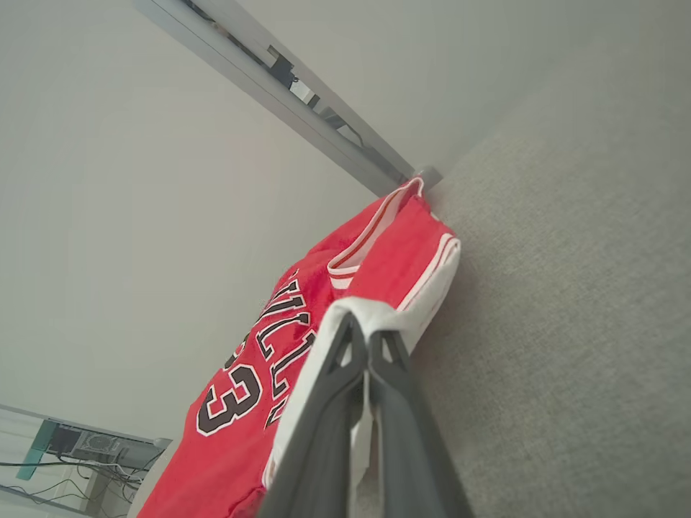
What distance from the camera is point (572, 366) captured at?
5.76 inches

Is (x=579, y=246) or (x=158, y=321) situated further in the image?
(x=158, y=321)

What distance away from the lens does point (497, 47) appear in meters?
0.42

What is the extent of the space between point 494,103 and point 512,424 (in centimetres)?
44.4

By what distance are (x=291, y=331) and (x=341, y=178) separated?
300 millimetres

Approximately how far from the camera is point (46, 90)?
443mm

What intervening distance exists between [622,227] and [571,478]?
0.11m

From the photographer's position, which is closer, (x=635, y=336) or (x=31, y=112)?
(x=635, y=336)

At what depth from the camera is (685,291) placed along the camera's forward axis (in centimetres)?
12.7

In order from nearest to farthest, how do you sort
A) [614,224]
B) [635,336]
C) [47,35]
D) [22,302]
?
[635,336]
[614,224]
[47,35]
[22,302]

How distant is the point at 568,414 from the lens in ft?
0.45

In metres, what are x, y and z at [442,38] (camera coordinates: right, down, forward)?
(0.117, -0.267, 0.416)

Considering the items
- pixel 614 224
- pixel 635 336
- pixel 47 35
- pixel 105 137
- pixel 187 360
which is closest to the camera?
pixel 635 336

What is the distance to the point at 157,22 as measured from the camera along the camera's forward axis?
0.40 m

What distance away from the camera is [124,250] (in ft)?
1.96

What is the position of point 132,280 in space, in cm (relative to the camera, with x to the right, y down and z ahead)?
(-37.5, 3.9, 63.9)

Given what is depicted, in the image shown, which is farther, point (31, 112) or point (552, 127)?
point (31, 112)

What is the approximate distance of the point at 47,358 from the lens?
75.5 centimetres

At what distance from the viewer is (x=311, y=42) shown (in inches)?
16.62

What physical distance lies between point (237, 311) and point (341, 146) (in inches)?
15.20

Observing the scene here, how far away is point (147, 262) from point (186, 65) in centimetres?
33.3

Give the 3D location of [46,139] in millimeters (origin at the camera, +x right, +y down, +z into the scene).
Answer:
(-403, -161, 481)

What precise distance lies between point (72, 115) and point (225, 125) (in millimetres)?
196
